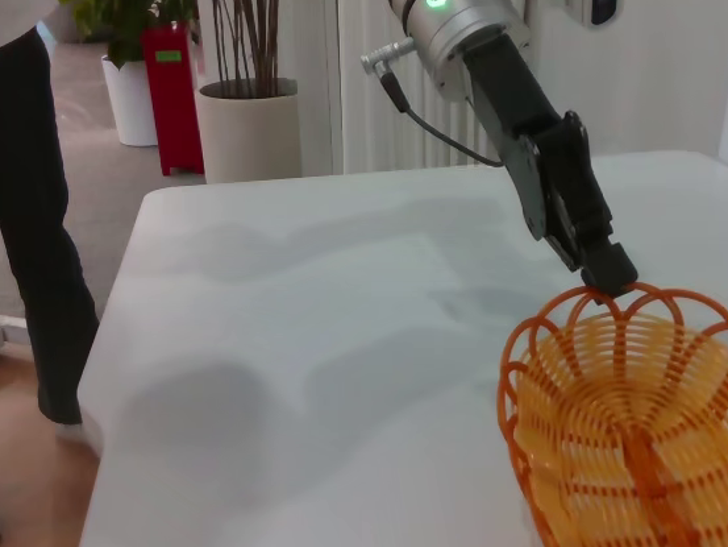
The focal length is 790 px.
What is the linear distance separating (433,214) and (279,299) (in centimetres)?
20.8

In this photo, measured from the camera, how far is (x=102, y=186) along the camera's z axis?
2911mm

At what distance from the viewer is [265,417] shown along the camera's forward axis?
437 mm

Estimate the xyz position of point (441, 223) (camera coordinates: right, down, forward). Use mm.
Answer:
(68, -44, 699)

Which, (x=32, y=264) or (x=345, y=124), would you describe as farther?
(x=345, y=124)

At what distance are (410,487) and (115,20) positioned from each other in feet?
9.152

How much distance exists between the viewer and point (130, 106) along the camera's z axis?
10.303 feet

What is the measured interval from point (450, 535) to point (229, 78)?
210.0 centimetres

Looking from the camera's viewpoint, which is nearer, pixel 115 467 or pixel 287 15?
pixel 115 467

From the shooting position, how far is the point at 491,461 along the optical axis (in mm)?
394

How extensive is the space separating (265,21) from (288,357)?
1.677 metres

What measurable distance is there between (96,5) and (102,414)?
267.9 centimetres

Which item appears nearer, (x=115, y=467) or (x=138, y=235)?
(x=115, y=467)

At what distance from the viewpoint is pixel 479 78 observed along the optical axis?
42.2 centimetres

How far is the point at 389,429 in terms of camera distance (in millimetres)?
422

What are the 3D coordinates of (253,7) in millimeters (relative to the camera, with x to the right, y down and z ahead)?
(-276, -666, 2019)

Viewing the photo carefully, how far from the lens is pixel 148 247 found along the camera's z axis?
0.674 metres

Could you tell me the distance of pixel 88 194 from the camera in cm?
282.4

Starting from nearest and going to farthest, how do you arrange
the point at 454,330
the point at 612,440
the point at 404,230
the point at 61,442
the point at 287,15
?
1. the point at 612,440
2. the point at 454,330
3. the point at 404,230
4. the point at 61,442
5. the point at 287,15

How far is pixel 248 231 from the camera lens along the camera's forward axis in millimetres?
698

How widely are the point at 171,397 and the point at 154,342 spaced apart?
0.239 feet

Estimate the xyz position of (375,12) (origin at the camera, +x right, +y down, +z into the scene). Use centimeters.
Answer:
(2.3, -50.7, 156.0)

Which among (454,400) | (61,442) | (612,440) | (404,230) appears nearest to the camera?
(612,440)
